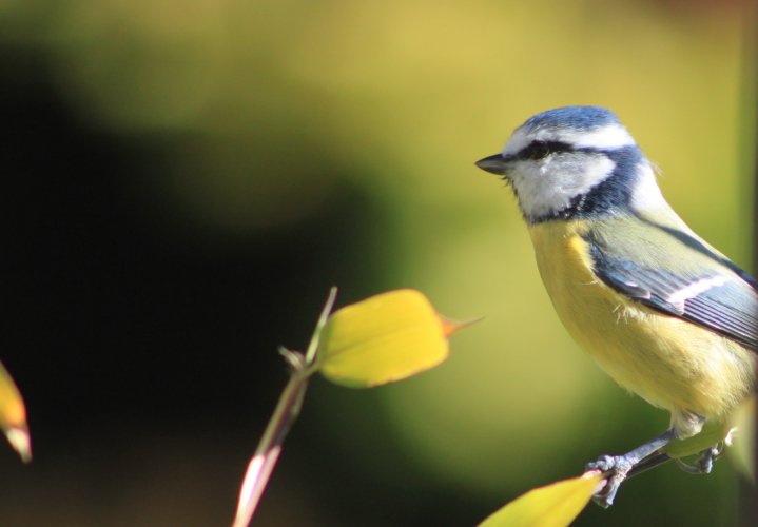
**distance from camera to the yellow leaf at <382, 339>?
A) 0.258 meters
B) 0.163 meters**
A

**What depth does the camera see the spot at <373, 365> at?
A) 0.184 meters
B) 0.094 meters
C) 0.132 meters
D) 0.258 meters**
D

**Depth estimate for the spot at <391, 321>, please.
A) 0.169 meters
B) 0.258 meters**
B

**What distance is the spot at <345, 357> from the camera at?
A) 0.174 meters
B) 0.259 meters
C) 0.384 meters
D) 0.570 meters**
B

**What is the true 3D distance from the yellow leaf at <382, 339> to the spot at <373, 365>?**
0.005 meters

